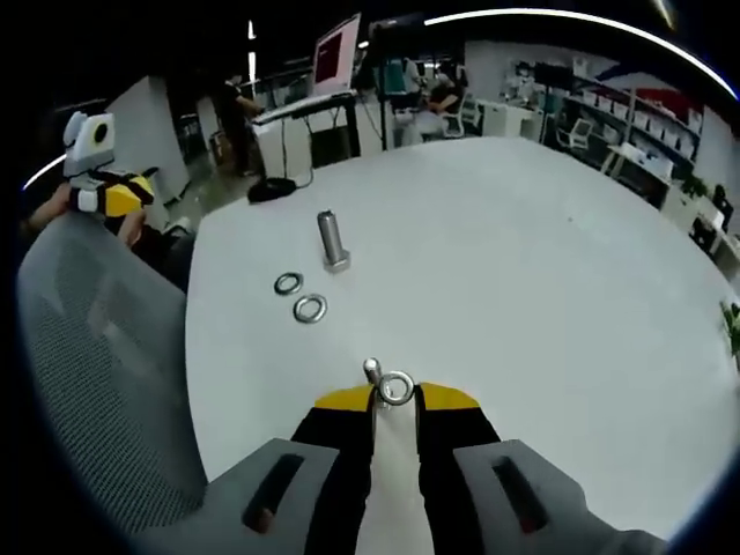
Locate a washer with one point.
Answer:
[397,390]

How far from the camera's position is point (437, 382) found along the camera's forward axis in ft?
0.57

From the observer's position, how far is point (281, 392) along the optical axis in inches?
6.76

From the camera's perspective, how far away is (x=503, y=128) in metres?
2.59

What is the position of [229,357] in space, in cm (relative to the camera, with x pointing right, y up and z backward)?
(-15.4, -8.0, -19.3)

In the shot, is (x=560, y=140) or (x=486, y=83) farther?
(x=486, y=83)

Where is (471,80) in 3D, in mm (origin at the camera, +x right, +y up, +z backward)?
(1799, 4161, -3734)

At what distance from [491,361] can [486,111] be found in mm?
3708

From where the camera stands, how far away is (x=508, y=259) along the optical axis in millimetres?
270

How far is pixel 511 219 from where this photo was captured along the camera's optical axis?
33.6cm

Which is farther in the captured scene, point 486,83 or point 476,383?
point 486,83

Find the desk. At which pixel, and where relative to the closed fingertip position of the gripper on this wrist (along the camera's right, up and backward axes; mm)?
(520,253), offset (159, 83, -149)

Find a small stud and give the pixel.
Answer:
(371, 371)

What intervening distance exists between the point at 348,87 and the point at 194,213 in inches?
117.62

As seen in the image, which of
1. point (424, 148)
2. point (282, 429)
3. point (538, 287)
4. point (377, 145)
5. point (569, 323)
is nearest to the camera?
point (282, 429)

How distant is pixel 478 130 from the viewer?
295.3 cm

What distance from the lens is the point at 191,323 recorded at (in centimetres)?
22.4

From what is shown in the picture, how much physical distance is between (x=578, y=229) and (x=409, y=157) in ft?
1.37

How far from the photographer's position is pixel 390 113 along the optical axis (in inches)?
72.39

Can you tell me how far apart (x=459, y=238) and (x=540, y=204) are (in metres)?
0.22
